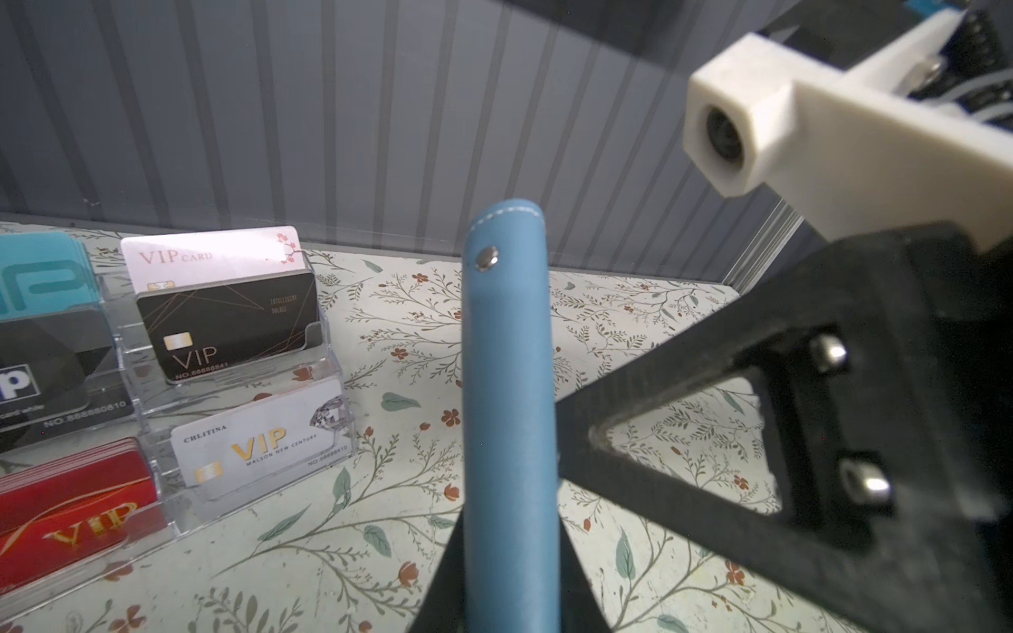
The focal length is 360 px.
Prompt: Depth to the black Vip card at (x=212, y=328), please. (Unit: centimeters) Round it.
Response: approx. 21 cm

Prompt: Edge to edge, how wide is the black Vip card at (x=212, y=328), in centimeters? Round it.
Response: approx. 5 cm

